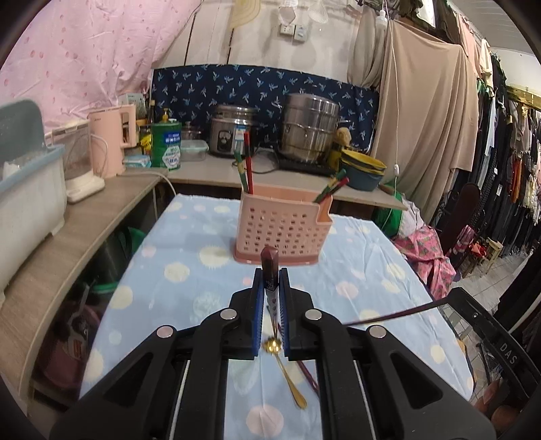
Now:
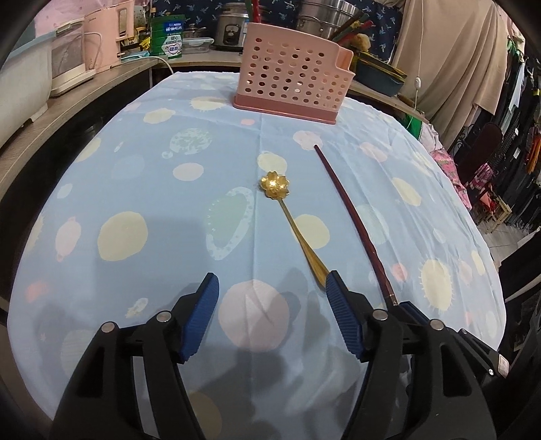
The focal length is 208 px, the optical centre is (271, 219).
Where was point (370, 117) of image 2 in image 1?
[349, 236]
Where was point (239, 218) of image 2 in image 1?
[251, 371]
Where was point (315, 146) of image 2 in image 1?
hidden
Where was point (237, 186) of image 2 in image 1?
hidden
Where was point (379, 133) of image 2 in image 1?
[356, 258]
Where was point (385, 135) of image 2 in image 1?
[361, 257]
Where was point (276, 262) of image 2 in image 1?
[275, 394]
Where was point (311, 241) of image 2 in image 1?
[295, 379]
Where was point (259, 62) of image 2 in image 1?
[254, 228]
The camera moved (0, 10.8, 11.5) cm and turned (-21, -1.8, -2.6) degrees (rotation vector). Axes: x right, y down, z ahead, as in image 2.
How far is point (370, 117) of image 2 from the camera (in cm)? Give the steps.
In image 1: (349, 236)
Lens distortion: too large to triangulate
Depth ≈ 43.1 cm
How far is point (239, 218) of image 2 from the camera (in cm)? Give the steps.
In image 1: (251, 371)
Lens distortion: too large to triangulate
Depth ≈ 16.6 cm
